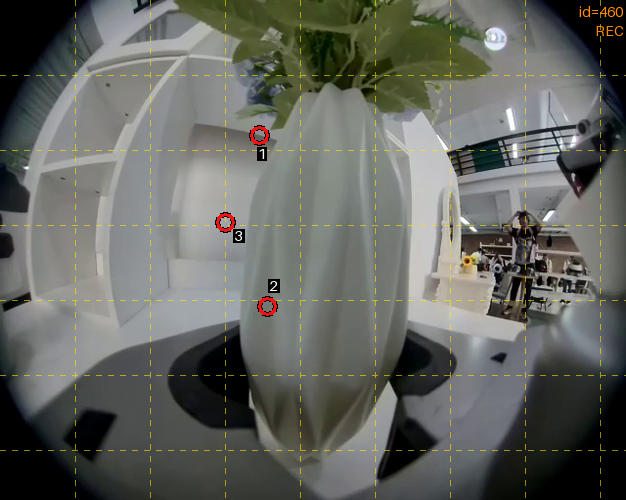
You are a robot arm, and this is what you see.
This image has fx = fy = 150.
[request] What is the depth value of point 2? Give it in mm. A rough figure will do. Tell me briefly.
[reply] Depth: 60 millimeters.
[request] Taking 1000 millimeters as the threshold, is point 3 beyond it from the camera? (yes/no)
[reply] No.
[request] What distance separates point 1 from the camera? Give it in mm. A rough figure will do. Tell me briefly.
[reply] 404 millimeters from the camera.
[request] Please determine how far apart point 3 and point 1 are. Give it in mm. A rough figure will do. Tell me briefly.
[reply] Roughly 312 millimeters.
